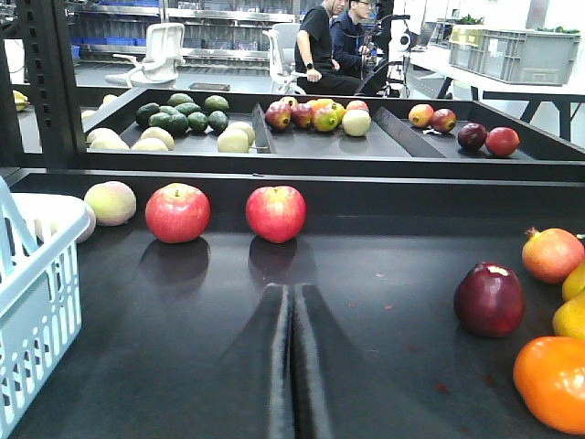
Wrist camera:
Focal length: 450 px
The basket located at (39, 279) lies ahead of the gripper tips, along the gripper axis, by 25.4 cm.
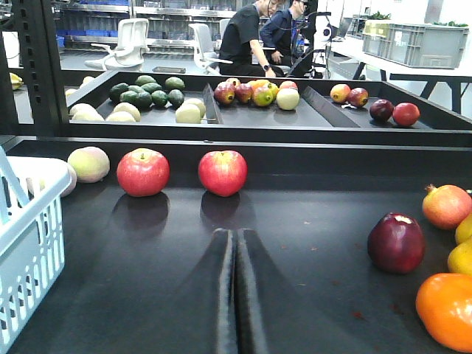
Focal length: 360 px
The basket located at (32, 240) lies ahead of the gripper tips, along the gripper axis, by 25.1 cm.
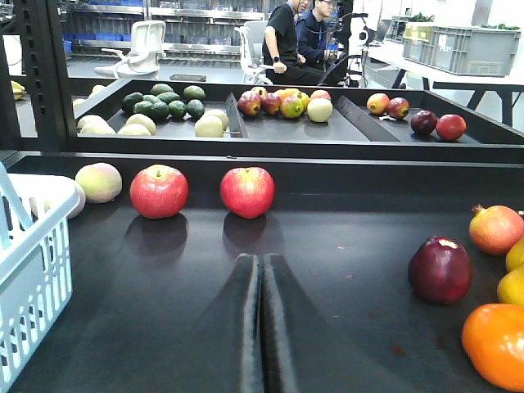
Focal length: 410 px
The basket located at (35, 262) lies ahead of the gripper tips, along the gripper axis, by 25.2 cm.
